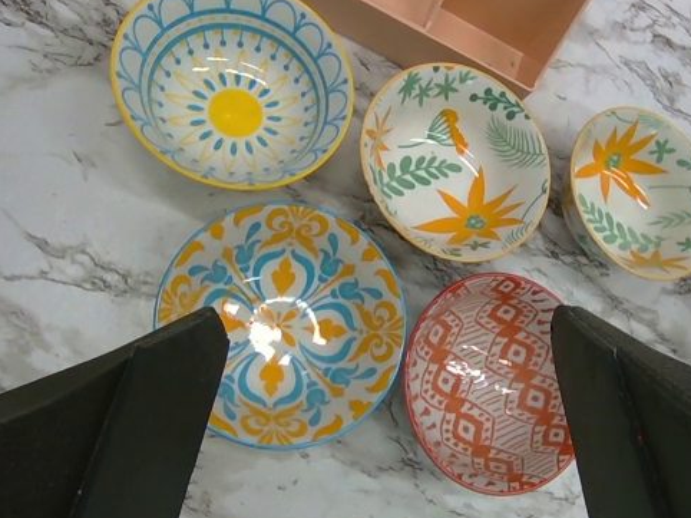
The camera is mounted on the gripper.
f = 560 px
Q: what's the forward distance to the red patterned bowl near <482, 391> from the fingertips along the gripper's axis
A. 15.2cm B. 7.4cm
A: B
Q: In 3D, how far are the fingertips from the orange-and-blue floral bowl near <303, 290>?
A. 9.4cm B. 4.8cm C. 18.5cm D. 36.3cm
A: C
Q: What's the left-right separation from the fingertips to the red patterned bowl near <482, 391>?
A. right 4.9cm B. left 4.9cm
A: A
